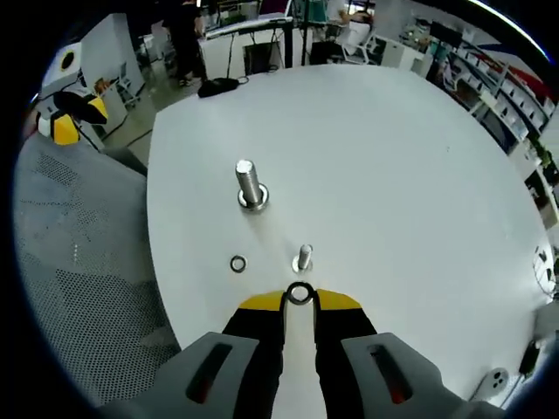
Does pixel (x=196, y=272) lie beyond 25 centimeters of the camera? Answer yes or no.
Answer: No
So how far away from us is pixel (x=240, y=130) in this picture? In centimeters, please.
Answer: 29.7 centimeters or so.
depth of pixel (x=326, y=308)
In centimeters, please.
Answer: Roughly 8.4 centimeters.
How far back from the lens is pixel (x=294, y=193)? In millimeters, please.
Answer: The depth is 232 millimeters.
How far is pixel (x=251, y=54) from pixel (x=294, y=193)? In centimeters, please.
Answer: About 232.5 centimeters apart.
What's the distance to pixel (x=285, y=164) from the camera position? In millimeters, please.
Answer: 255 millimeters or so.
